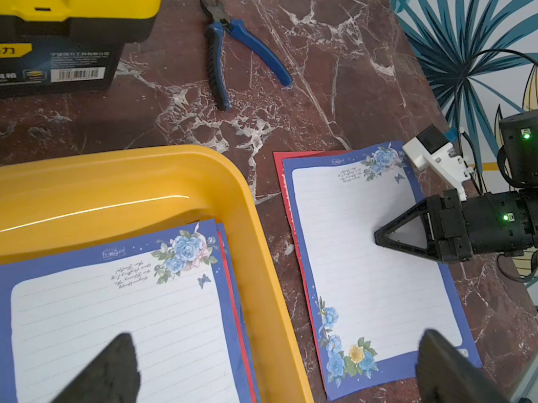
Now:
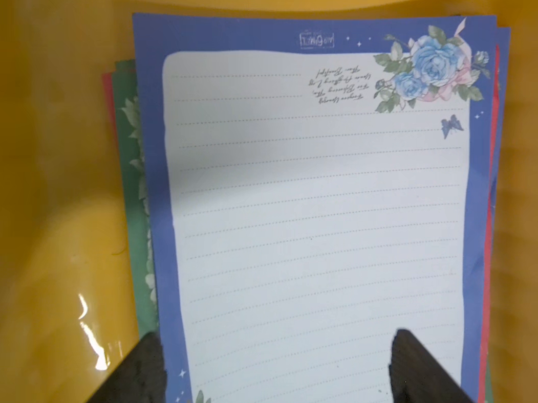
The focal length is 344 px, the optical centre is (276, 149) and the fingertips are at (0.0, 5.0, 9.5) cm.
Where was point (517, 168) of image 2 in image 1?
[245, 294]
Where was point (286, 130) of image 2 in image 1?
[97, 310]
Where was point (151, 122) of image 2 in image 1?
[2, 329]
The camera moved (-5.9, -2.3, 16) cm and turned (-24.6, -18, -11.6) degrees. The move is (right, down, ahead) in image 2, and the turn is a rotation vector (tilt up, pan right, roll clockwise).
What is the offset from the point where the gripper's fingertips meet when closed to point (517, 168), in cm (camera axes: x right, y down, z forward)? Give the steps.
Same point in image 1: (245, 294)
Lens distortion: small
Corrected for the turn = (245, 294) rotated by (24.6, 18, 11.6) degrees = (341, 141)
Parallax in x = 341 - 517 = -176 px
Pixels from centre = 341 - 276 = 65 px
Depth = (focal length * move right - pixels from centre * move ahead) / parallax = (344 * (-5.9) - 65 * 16) / (-176) = (-2029.6 - 1040) / (-176) = -3069.6 / (-176) = 17.4 cm
Right of the camera = (x - centre x) * depth / focal length = (517 - 276) * 17.4 / 344 = 12.2 cm
Down from the camera = (y - centre y) * depth / focal length = (168 - 149) * 17.4 / 344 = 1.0 cm
From the fingertips = (right, down, depth) - fingertips = (12.2, 1.0, 17.4) - (0.0, 5.0, 9.5) = (12.2, -4.0, 7.9) cm
Between the fingers? no
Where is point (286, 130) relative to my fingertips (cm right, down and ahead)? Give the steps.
Same point in image 1: (97, 310)
Lens distortion: small
Corrected for the turn = (97, 310) rotated by (24.6, 18, 11.6) degrees = (217, 122)
Parallax in x = 217 - 286 = -69 px
Pixels from centre = 217 - 276 = -59 px
Depth = (focal length * move right - pixels from centre * move ahead) / parallax = (344 * (-5.9) - (-59) * 16) / (-69) = (-2029.6 - (-944)) / (-69) = -1085.6 / (-69) = 15.7 cm
Right of the camera = (x - centre x) * depth / focal length = (286 - 276) * 15.7 / 344 = 0.5 cm
Down from the camera = (y - centre y) * depth / focal length = (130 - 149) * 15.7 / 344 = -0.9 cm
From the fingertips = (right, down, depth) - fingertips = (0.5, -0.9, 15.7) - (0.0, 5.0, 9.5) = (0.5, -5.9, 6.2) cm
Between the fingers? no
